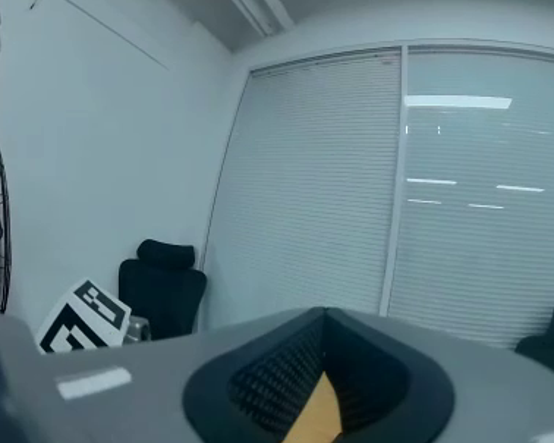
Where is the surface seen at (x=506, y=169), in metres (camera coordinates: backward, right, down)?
(-0.591, 0.926, -0.200)

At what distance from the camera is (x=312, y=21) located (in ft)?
4.049

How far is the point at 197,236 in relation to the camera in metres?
1.484

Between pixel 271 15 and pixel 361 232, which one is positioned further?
pixel 271 15

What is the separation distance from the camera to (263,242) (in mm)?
1197

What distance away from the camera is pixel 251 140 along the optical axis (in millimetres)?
1336

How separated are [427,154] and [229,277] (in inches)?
48.11

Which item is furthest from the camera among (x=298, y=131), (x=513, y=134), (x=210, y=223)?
(x=210, y=223)

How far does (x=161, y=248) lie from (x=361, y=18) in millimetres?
1927

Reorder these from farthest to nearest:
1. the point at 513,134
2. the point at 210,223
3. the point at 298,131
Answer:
the point at 210,223
the point at 298,131
the point at 513,134

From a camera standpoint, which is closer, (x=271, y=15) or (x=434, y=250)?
(x=434, y=250)

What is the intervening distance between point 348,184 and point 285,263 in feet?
1.634

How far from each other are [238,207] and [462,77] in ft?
4.617

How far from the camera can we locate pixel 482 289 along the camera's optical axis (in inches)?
24.51

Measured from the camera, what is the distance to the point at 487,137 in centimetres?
63.8

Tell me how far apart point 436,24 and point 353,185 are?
43.74 inches

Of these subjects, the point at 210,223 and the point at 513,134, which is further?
the point at 210,223

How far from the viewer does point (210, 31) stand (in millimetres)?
1391

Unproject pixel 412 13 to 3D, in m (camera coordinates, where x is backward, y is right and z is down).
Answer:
(-0.844, 0.762, -1.270)

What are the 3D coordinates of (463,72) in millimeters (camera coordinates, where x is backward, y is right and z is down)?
(-695, 885, -732)

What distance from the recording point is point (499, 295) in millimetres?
582

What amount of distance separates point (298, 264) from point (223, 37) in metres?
1.831

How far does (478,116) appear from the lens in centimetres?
66.0
